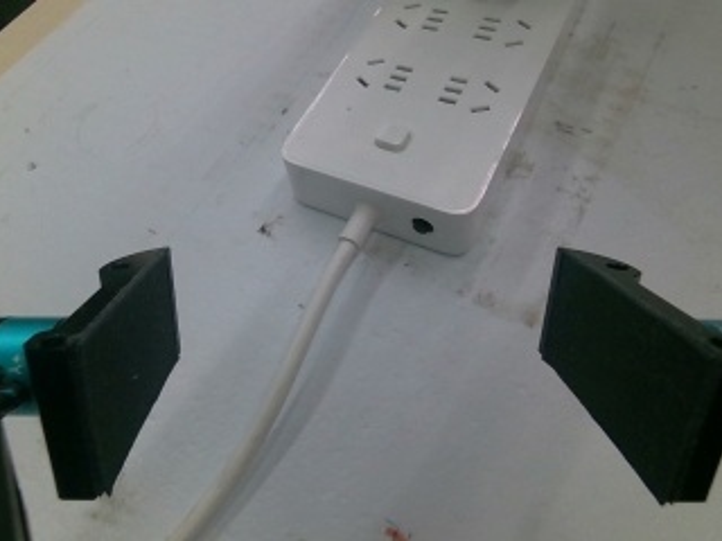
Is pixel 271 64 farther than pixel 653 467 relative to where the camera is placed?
Yes

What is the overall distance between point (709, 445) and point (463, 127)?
15.3 cm

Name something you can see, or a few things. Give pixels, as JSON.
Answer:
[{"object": "white cord", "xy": [287, 373]}]

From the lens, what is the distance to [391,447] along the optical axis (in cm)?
17.4

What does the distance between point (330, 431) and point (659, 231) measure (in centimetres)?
15.1

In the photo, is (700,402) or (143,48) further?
(143,48)

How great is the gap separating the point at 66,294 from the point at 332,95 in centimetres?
15.5

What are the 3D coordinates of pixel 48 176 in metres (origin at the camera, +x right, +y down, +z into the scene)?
(-0.175, -0.052, 0.258)

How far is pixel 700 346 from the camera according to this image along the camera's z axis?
73mm

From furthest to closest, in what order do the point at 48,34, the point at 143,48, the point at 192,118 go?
the point at 48,34 → the point at 143,48 → the point at 192,118

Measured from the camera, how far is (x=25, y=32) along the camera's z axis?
0.340 m

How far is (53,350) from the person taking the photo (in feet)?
0.212

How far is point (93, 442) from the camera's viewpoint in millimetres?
70

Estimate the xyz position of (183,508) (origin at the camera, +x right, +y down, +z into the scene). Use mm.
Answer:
(-64, 85, 169)

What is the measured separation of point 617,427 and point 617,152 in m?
0.169

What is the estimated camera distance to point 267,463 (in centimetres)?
17.5

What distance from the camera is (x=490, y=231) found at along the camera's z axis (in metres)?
0.212

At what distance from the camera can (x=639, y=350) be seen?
0.278 feet
